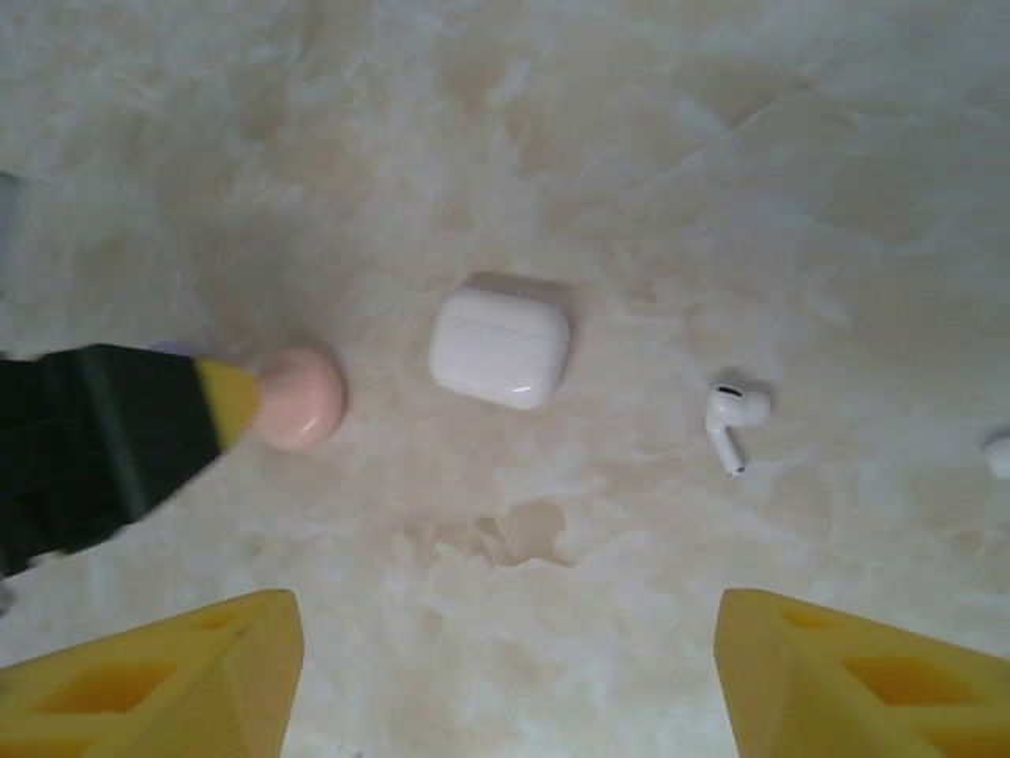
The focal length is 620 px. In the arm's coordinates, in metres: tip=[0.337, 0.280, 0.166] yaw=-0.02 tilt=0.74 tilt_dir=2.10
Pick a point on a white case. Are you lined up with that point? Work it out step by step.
White case: pixel (501, 348)
Where the gripper would land if it went straight down: (683, 542)
Error right in the image ≈ -0.065 m
Error up in the image ≈ 0.076 m
Image right, in the arm's axes = (cos(yaw), sin(yaw)) = (cos(-0.02), sin(-0.02)) = (1.000, -0.020)
Image up, in the arm's axes = (-sin(yaw), cos(yaw)) = (0.020, 1.000)
Move = error right * image right + error up * image up = -0.065 * (1.000, -0.020) + 0.076 * (0.020, 1.000) = (-0.063, 0.077) m
Target = tip + move = (0.337, 0.280) + (-0.063, 0.077) = (0.274, 0.357) m
Length of the move = sqrt((-0.063)^2 + 0.077^2) = 0.099 m
Lined up (within 0.02 m)? 0.099 >= 0.02, so no
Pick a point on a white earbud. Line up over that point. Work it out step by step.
White earbud: pixel (733, 417)
Where the gripper would land if it went straight down: (683, 542)
Error right in the image ≈ 0.020 m
Error up in the image ≈ 0.044 m
Image right, in the arm's axes = (cos(yaw), sin(yaw)) = (cos(-0.02), sin(-0.02)) = (1.000, -0.020)
Image up, in the arm's axes = (-sin(yaw), cos(yaw)) = (0.020, 1.000)
Move = error right * image right + error up * image up = 0.020 * (1.000, -0.020) + 0.044 * (0.020, 1.000) = (0.021, 0.044) m
Target = tip + move = (0.337, 0.280) + (0.021, 0.044) = (0.358, 0.324) m
Length of the move = sqrt(0.021^2 + 0.044^2) = 0.049 m
Lined up already (within 0.02 m)? 0.049 >= 0.02, so no
